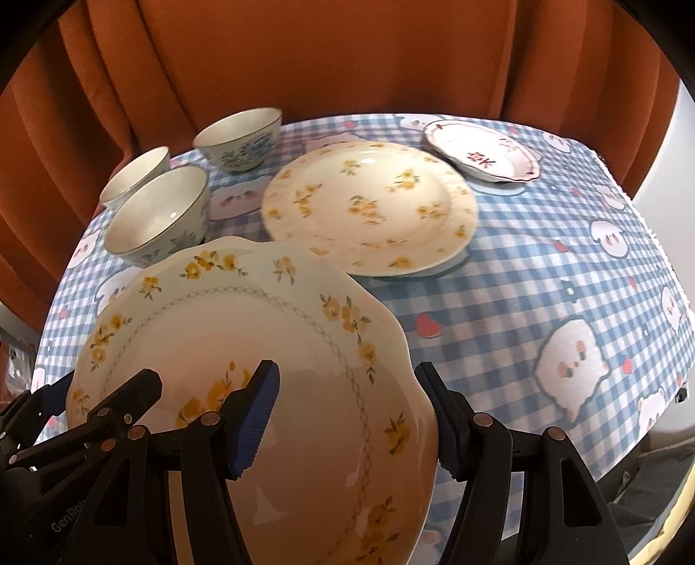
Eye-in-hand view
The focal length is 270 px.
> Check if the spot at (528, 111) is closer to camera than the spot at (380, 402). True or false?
false
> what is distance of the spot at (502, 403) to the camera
about 161 millimeters
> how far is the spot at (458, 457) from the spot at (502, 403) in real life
about 131 millimeters
